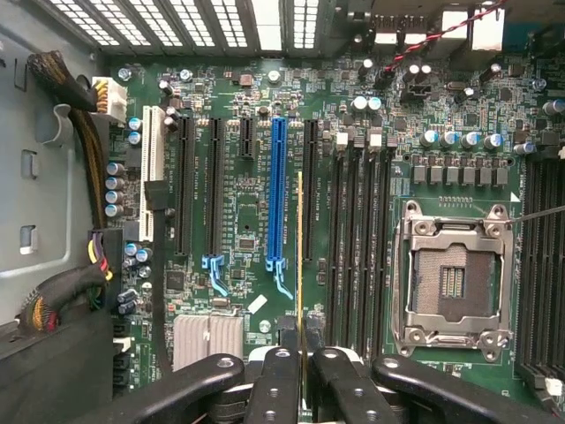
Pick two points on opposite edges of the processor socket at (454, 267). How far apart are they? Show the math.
Real size ≈ 8.5 cm
Opposite edges: (451, 347), (456, 217)
Size in the image = √((456 - 451)² + (347 - 217)²) = 130 px
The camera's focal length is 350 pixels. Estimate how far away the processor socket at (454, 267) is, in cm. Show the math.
Distance = focal length · real size / size in the image = 350 · 8.5 / 130 = 22.9 cm
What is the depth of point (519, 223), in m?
0.23
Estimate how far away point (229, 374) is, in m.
0.10
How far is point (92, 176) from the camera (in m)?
0.22
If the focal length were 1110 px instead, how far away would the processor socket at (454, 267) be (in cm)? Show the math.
Distance = focal length · real size / size in the image = 1110 · 8.5 / 130 = 72.6 cm
